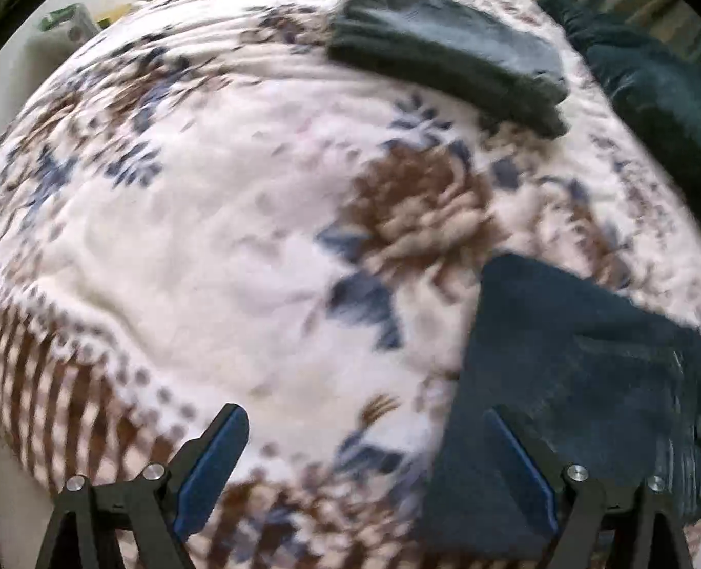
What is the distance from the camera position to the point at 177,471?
6.5cm

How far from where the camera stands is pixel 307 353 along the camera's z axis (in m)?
0.192

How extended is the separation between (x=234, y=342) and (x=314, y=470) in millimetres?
94

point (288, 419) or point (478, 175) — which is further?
point (478, 175)

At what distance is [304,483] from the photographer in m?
0.163

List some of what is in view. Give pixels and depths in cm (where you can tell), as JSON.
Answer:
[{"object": "bare floral bedspread", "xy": [207, 256], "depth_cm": 20.5}, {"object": "dark green cushion", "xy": [668, 113]}]

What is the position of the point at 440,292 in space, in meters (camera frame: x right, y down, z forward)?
(0.065, 0.005, 0.221)

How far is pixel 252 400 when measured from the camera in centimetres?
17.7

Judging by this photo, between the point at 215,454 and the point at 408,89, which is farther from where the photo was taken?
the point at 408,89

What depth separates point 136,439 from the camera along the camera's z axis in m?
0.155

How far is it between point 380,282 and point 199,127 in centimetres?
22.1

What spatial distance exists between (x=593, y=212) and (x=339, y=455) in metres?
0.358

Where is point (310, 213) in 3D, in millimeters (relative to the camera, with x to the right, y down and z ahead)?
(-30, -52, 227)

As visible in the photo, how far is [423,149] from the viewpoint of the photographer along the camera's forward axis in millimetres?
263

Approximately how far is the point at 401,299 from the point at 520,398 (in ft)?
0.361

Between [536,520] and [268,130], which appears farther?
[268,130]

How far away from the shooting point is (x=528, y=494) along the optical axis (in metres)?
0.062

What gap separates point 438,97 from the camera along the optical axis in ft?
0.960
